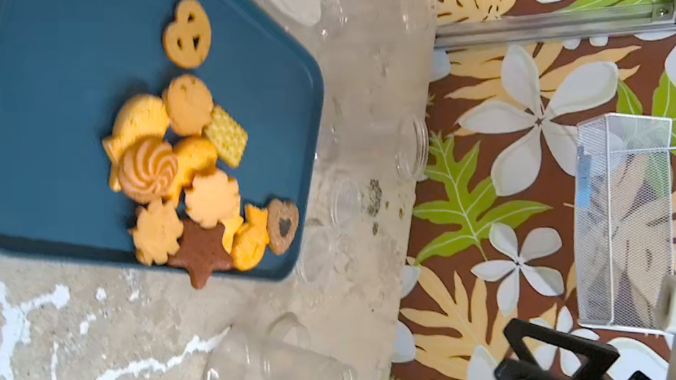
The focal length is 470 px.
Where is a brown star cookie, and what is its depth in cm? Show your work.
Pixel: (203, 255)
Opposite edges: (180, 245), (232, 266)
Apparent span = √((232 - 180)² + (266 - 245)²) = 56 px
True span ≈ 4.3 cm
Distance = focal length · true span / apparent span = 470 · 4.3 / 56 = 36.1 cm
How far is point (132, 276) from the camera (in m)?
0.340
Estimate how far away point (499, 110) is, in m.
0.855
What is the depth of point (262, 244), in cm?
43.2
